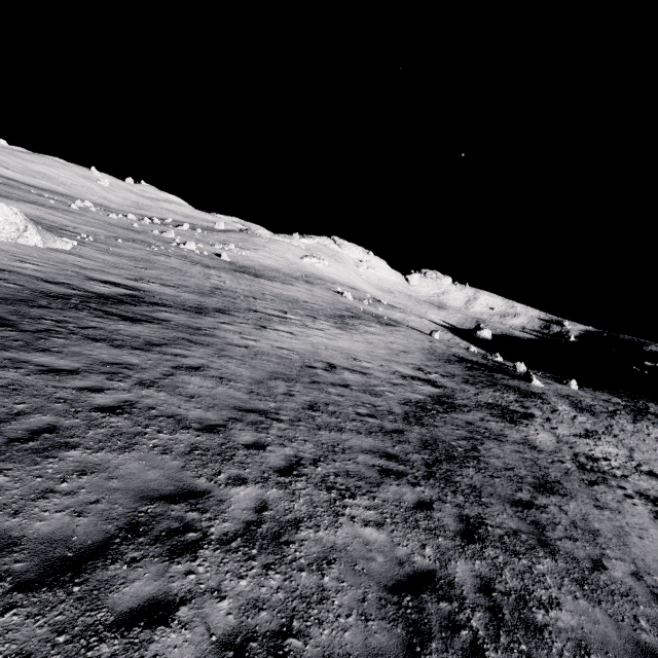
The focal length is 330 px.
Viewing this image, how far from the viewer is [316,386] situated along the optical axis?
13609mm

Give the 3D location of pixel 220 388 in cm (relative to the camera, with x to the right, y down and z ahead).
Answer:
(-341, 186, 1034)

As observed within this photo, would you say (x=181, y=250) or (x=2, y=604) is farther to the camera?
(x=181, y=250)

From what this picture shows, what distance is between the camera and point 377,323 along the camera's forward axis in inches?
1652

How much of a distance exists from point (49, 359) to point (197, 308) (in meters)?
12.0

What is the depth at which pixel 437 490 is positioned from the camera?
8.45 meters

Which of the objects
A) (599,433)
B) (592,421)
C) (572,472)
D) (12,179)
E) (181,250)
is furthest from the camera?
(12,179)

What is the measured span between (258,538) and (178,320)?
44.2ft

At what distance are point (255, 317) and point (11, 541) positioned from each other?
1981 centimetres

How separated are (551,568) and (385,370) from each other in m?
13.9

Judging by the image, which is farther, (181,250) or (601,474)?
(181,250)

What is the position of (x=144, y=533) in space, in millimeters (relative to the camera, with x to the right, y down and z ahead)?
(-2544, 2813, 4535)

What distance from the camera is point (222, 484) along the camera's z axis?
19.8 ft

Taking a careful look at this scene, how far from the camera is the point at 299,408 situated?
35.5 feet

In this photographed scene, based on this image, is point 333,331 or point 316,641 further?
point 333,331

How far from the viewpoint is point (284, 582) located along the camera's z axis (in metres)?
4.50

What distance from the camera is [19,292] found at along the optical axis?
12.7 m

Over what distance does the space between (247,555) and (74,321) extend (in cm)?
1106

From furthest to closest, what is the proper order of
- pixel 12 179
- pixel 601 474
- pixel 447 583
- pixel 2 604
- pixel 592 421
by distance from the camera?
1. pixel 12 179
2. pixel 592 421
3. pixel 601 474
4. pixel 447 583
5. pixel 2 604

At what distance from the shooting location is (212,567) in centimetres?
437

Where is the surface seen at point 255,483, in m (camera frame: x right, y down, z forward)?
(-1.42, 3.00, 6.38)

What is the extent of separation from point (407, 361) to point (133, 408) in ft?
70.7

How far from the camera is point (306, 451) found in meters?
8.21
